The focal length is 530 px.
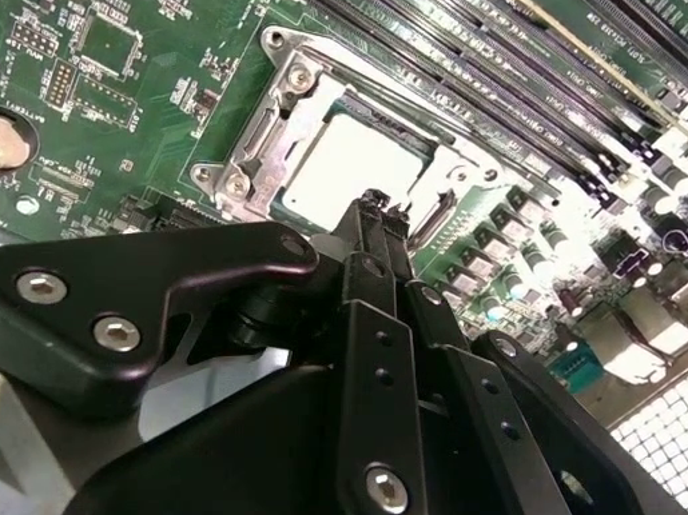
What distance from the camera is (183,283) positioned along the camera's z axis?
0.085m

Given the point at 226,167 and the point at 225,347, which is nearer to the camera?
the point at 225,347

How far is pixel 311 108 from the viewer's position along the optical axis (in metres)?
0.178

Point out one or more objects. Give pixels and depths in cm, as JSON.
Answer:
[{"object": "cpu cover", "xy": [289, 75], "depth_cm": 17.2}]

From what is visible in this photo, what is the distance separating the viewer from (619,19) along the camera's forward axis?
16.9 centimetres

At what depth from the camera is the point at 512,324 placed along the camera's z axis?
0.253 metres

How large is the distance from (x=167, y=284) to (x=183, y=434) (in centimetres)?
2.5

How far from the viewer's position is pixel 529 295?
243mm

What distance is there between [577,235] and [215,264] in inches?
7.12

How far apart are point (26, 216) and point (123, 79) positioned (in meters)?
0.072

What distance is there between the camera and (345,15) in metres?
0.167

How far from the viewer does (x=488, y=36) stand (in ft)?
0.571

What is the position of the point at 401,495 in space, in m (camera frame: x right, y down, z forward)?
(0.007, 0.029, 0.065)

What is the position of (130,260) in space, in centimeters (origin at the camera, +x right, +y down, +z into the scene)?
(-3.4, 0.1, 8.4)

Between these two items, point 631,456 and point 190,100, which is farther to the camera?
point 190,100

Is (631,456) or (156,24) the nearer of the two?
(631,456)

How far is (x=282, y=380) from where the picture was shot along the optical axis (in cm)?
8.3

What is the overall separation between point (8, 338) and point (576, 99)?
7.36 inches
